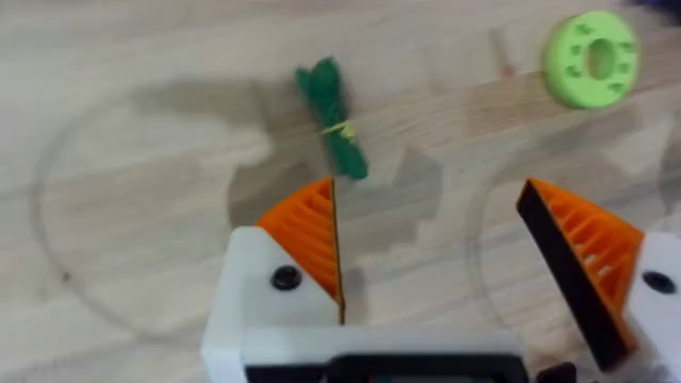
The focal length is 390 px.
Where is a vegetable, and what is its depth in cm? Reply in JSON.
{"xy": [334, 117], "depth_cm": 31.7}
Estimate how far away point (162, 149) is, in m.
0.305
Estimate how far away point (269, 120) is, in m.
0.324
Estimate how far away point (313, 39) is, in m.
0.330
